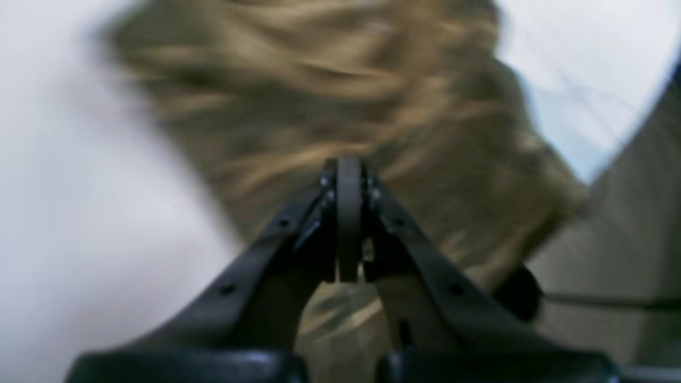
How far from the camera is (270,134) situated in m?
0.205

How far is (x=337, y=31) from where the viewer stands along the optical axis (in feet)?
0.744

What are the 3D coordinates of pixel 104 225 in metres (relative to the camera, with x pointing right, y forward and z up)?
(-0.132, 0.156, -0.017)

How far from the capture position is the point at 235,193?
187 mm

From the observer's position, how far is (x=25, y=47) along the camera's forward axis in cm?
16.8

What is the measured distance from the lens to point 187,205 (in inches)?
6.65

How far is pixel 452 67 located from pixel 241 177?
0.194 metres

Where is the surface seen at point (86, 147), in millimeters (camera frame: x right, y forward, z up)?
(-150, 164, 27)

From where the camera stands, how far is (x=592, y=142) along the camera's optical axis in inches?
11.03

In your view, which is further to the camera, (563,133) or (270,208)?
(563,133)

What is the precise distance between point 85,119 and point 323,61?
0.157 m

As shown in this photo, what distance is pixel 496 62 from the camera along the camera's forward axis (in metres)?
0.257

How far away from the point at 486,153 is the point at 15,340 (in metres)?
0.316

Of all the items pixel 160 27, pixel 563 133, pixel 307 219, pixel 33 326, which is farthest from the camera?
pixel 563 133

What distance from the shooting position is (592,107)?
290mm

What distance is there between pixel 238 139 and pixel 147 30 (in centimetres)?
9.2

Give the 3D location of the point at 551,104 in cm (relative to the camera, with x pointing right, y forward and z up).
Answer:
(19.9, 27.7, 8.7)

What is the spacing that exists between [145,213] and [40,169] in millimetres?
60

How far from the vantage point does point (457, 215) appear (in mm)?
234

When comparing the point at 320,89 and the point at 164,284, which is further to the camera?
the point at 320,89

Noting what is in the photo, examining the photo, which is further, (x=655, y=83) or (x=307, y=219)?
(x=655, y=83)

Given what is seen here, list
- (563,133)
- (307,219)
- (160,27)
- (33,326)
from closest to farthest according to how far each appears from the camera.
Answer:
(307,219)
(33,326)
(160,27)
(563,133)

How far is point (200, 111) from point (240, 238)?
8.9 centimetres
